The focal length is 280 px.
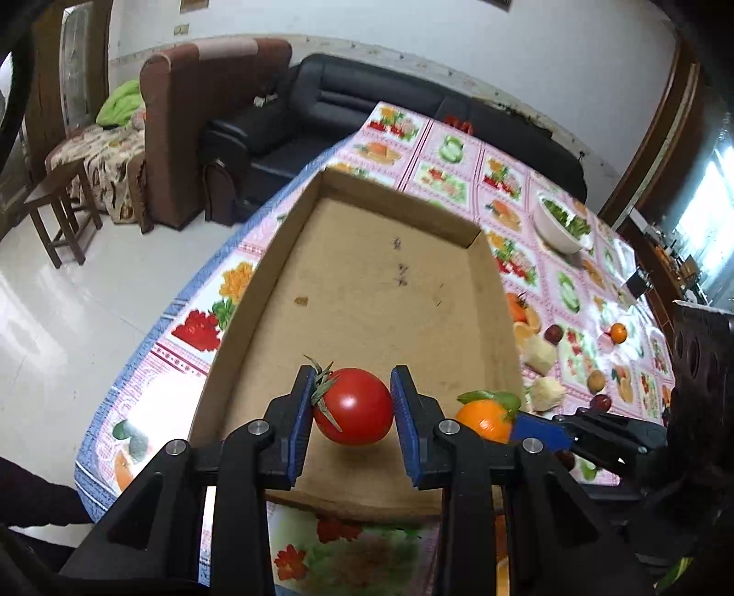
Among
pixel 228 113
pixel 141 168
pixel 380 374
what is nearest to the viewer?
pixel 380 374

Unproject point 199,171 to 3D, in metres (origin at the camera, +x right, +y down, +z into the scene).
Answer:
(-0.755, -0.634, 1.136)

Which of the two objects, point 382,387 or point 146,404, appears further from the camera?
point 146,404

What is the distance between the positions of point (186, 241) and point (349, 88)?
1.166m

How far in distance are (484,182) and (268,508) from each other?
582 millimetres

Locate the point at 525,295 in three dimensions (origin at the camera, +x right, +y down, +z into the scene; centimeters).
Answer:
(22.2, -0.6, 31.6)

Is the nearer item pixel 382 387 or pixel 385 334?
pixel 382 387

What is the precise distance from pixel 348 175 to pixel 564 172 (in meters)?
1.645

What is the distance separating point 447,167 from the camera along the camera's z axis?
0.469 meters

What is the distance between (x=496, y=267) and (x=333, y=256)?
0.168 m

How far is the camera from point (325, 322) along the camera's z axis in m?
0.215

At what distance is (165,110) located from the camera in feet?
2.408

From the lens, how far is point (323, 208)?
30.3 cm

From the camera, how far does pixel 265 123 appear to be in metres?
1.084

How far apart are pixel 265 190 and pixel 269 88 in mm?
711

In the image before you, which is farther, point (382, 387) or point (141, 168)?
point (141, 168)

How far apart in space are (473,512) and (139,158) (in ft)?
5.097

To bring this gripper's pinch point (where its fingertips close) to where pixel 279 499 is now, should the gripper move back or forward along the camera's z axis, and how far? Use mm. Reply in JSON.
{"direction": "back", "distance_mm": 25}

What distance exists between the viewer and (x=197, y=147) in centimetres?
103.2

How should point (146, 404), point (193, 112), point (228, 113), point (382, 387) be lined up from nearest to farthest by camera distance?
1. point (382, 387)
2. point (146, 404)
3. point (193, 112)
4. point (228, 113)

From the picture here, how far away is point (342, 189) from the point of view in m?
0.305

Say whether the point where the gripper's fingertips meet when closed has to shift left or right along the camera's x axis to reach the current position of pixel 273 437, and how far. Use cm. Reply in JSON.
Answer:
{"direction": "left", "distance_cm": 2.4}

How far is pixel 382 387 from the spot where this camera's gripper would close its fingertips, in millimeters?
23

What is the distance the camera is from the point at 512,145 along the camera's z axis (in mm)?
1185

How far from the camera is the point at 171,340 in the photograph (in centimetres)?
17.4

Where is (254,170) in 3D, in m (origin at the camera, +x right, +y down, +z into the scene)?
(-0.422, -0.561, 1.072)

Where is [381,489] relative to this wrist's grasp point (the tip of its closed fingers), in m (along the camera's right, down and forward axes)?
(0.018, 0.084, 0.019)
